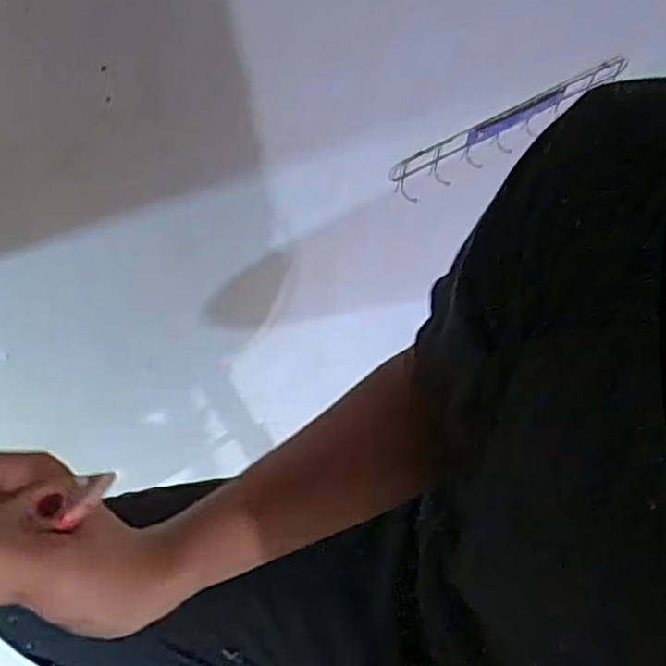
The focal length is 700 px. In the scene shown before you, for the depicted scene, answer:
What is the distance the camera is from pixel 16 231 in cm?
65.7

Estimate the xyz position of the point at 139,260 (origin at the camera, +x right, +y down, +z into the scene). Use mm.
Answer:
(-221, -83, 801)

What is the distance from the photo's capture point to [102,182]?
68.5 cm

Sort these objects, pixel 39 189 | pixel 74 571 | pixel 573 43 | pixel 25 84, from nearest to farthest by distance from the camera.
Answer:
pixel 74 571 < pixel 25 84 < pixel 39 189 < pixel 573 43

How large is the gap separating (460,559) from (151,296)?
1.816 feet

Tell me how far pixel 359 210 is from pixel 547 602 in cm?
65.8

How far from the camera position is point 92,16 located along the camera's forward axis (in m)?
0.529

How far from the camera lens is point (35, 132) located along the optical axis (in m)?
0.607

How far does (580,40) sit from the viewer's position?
1.007m

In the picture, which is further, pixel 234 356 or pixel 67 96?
pixel 234 356

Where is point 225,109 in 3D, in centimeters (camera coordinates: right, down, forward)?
(-10.6, -22.0, 69.1)

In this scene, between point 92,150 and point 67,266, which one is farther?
point 67,266

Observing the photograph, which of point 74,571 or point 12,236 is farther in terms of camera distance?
point 12,236

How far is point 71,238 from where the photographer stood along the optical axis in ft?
2.299

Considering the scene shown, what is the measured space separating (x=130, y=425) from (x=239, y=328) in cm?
22.0

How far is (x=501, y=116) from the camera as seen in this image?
1024 millimetres

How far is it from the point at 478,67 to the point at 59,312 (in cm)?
59.6

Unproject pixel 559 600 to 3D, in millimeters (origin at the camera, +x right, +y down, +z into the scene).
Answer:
(139, 165, 432)

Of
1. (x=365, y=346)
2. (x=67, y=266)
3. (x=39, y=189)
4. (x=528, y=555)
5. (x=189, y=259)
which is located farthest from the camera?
(x=365, y=346)

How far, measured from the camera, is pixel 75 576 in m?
0.304

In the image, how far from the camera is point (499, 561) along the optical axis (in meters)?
0.441

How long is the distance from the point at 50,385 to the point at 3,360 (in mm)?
103

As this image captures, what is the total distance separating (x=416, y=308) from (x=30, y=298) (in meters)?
0.693
